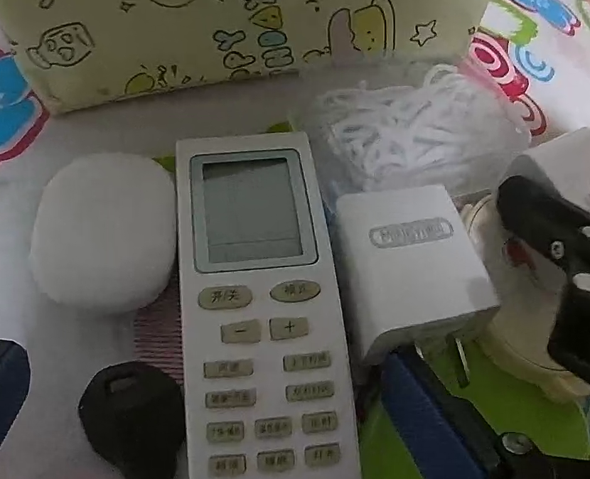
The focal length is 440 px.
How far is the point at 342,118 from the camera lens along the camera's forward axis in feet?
0.491

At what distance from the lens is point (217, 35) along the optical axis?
0.141 meters

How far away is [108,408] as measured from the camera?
0.108m

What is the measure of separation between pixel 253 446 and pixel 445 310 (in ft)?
0.197

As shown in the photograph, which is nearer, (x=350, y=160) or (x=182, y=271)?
(x=182, y=271)

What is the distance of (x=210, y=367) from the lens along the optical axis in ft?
0.347

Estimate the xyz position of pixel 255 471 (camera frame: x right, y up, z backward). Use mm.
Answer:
(-7, -57, -96)

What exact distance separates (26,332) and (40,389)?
2.0cm

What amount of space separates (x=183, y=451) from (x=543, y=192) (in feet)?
0.434

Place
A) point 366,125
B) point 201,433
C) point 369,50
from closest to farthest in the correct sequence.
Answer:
point 201,433 < point 366,125 < point 369,50

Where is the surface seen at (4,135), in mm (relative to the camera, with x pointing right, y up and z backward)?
(-118, 43, -147)

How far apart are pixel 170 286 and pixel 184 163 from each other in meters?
0.039

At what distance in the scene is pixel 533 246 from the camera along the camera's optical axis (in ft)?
0.399

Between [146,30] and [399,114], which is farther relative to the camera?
[399,114]

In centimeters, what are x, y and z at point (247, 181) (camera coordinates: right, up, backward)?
(-1.4, 1.8, -13.1)

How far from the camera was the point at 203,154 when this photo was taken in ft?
0.438

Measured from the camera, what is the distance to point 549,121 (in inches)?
7.61

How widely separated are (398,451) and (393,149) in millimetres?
96

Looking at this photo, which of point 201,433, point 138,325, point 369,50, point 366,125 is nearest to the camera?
point 201,433

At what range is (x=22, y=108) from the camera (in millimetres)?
154

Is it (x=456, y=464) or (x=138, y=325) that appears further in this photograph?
(x=138, y=325)

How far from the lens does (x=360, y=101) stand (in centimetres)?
15.3

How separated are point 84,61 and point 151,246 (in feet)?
0.235
